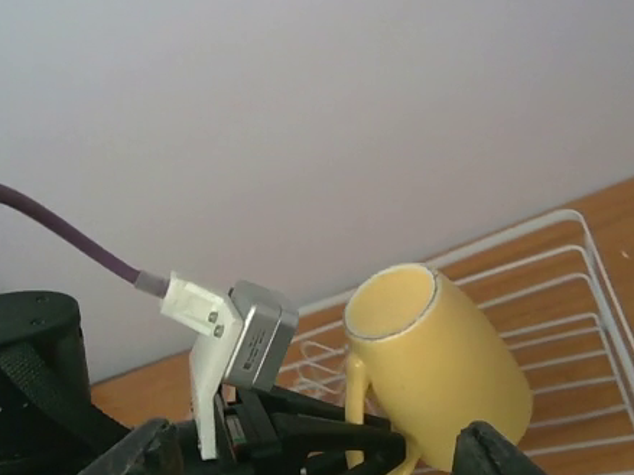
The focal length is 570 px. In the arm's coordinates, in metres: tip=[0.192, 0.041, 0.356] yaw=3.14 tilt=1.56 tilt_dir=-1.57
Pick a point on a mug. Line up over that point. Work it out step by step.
Mug: pixel (441, 373)
Going straight down, the gripper lands: below the picture
Offset right in the picture ≈ -0.004 m
Offset up in the picture ≈ 0.151 m
Picture right, in the arm's axes = (cos(yaw), sin(yaw)) = (cos(3.14), sin(3.14)) = (-1.000, 0.002)
Picture up, in the arm's axes = (-sin(yaw), cos(yaw)) = (-0.002, -1.000)
Move = offset right × picture right + offset up × picture up = -0.004 × (-1.000, 0.002) + 0.151 × (-0.002, -1.000) = (0.004, -0.151) m
Target = tip + move = (0.192, 0.041) + (0.004, -0.151) = (0.196, -0.110) m
Length of the move = √(0.004² + (-0.151)²) = 0.151 m
Lined up before the move (within 0.02 m)? 0.151 ≥ 0.02, so no
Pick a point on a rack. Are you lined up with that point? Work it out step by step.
Rack: pixel (601, 435)
Going straight down, the gripper lands: below the picture
Offset right in the picture ≈ 0.062 m
Offset up in the picture ≈ 0.252 m
Picture right, in the arm's axes = (cos(yaw), sin(yaw)) = (cos(3.14), sin(3.14)) = (-1.000, 0.002)
Picture up, in the arm's axes = (-sin(yaw), cos(yaw)) = (-0.002, -1.000)
Move = offset right × picture right + offset up × picture up = 0.062 × (-1.000, 0.002) + 0.252 × (-0.002, -1.000) = (-0.063, -0.252) m
Target = tip + move = (0.192, 0.041) + (-0.063, -0.252) = (0.129, -0.211) m
Length of the move = √((-0.063)² + (-0.252)²) = 0.260 m
Lined up (within 0.02 m)? 0.260 ≥ 0.02, so no
